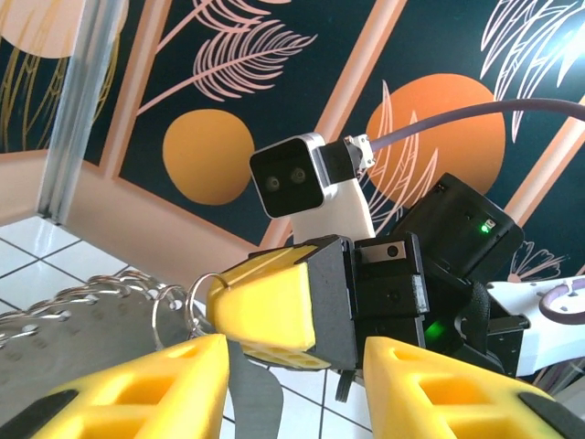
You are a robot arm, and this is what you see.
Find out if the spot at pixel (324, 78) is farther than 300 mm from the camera Yes.
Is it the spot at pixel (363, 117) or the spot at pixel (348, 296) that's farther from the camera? The spot at pixel (363, 117).
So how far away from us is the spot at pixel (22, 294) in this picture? 494 mm.
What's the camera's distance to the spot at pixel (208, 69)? 622 mm.
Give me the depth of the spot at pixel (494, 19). 537 mm.
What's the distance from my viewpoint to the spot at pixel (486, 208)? 229 mm.
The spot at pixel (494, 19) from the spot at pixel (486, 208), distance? 463 mm.
